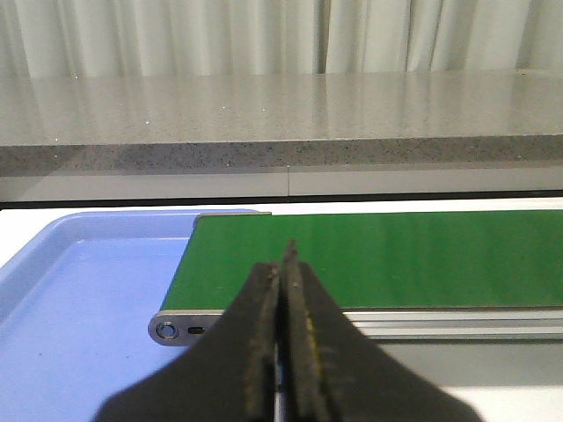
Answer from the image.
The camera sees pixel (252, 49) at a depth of 1098 mm.
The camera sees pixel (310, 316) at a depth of 85 mm.
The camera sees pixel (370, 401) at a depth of 61 mm.
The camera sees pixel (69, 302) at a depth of 419 mm.
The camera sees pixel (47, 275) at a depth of 462 mm.
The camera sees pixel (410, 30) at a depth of 1108 mm.
